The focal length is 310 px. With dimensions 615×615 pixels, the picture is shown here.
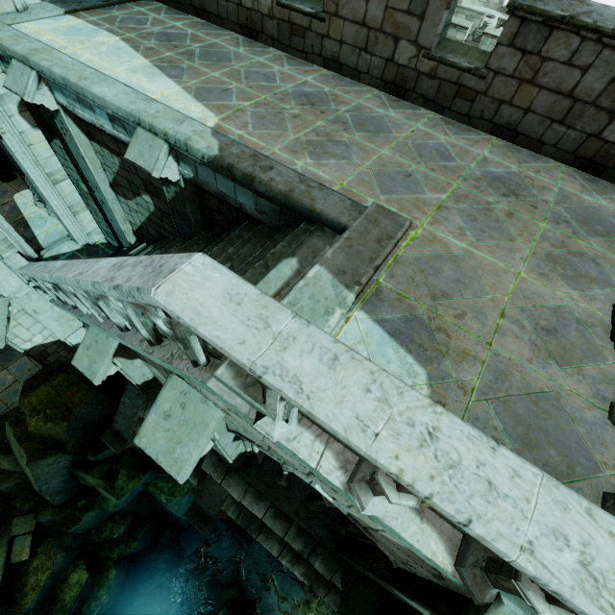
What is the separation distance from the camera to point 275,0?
6082 mm

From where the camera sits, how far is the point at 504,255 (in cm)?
383

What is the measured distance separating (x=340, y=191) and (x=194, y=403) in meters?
3.22

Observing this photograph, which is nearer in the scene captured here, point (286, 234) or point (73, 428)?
point (286, 234)

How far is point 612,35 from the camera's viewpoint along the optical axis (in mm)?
4059

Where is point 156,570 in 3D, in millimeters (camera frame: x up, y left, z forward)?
(-14703, 8467, 17203)

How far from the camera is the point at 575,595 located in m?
1.06

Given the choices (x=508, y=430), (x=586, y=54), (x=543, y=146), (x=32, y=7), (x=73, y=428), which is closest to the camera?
(x=508, y=430)

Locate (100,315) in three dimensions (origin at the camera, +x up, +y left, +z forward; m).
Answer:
(-0.13, 3.33, 4.95)

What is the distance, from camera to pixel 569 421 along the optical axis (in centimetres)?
272

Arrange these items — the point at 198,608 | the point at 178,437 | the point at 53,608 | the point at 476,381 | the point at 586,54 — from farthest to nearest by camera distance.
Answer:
1. the point at 198,608
2. the point at 53,608
3. the point at 586,54
4. the point at 178,437
5. the point at 476,381

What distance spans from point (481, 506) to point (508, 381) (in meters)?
2.09

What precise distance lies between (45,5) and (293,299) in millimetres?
9145

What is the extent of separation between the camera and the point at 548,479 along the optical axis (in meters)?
1.26

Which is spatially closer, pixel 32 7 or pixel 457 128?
pixel 457 128

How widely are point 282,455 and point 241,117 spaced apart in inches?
197

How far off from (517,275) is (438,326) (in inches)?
54.9

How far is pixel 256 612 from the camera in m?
16.7

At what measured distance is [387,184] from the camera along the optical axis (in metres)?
4.39

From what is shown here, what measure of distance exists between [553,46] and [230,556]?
78.2 feet

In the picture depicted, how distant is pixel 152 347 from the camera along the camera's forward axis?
3623 mm

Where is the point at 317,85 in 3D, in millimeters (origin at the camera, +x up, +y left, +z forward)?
(4301, -195, 5945)
